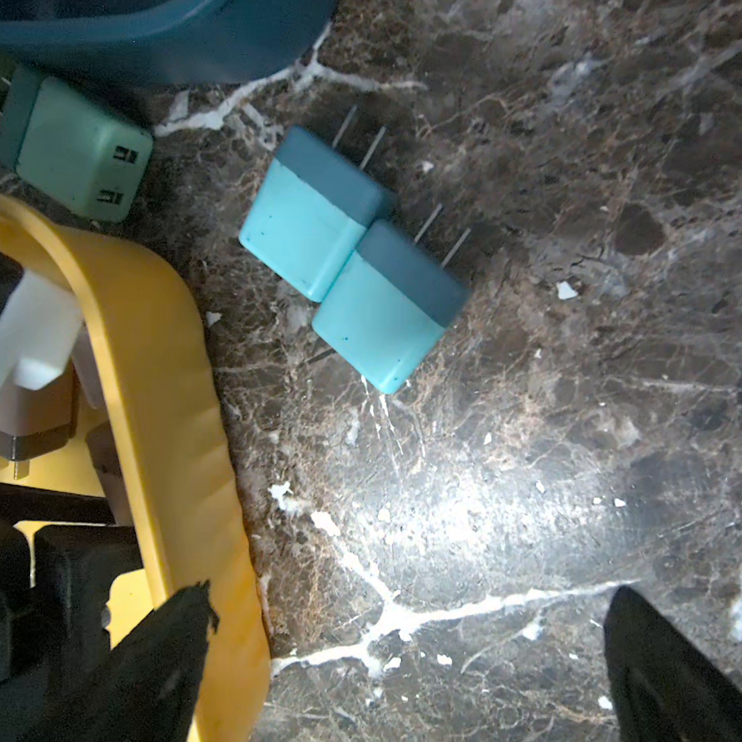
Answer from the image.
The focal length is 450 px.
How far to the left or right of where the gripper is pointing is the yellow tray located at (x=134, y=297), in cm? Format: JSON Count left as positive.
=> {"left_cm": 9}
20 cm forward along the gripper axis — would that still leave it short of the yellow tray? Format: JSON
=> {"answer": false}
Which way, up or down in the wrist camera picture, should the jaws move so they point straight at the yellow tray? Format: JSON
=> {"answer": "up"}
